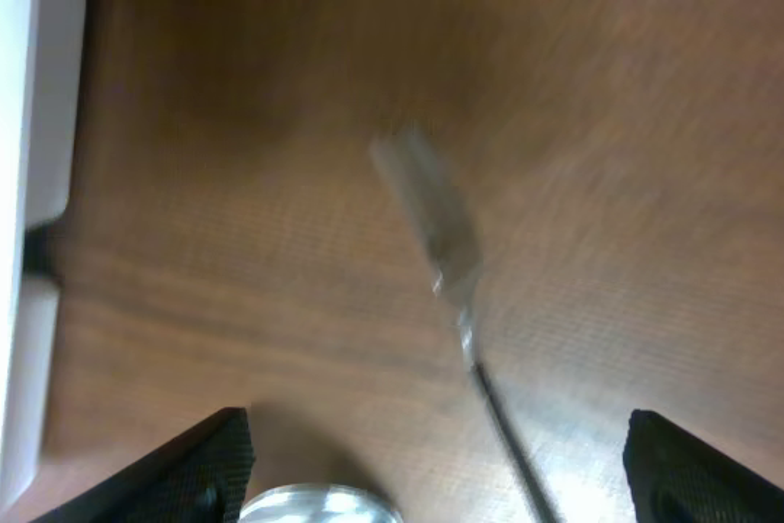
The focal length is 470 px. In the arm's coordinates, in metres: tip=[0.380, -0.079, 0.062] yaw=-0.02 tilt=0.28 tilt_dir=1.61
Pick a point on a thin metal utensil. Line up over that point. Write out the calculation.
Thin metal utensil: at (410, 164)
Going straight down, the gripper lands at: (437, 330)
Offset right in the image ≈ -0.009 m
Offset up in the image ≈ 0.057 m
Image right, in the arm's axes = (cos(yaw), sin(yaw)) = (cos(-0.02), sin(-0.02)) = (1.000, -0.020)
Image up, in the arm's axes = (-sin(yaw), cos(yaw)) = (0.020, 1.000)
Move = offset right × image right + offset up × image up = -0.009 × (1.000, -0.020) + 0.057 × (0.020, 1.000) = (-0.008, 0.057) m
Goal = tip + move = (0.380, -0.079) + (-0.008, 0.057) = (0.372, -0.022) m
Distance to move = √((-0.008)² + 0.057²) = 0.058 m
Lined up to begin with (within 0.02 m)? 0.058 ≥ 0.02, so no
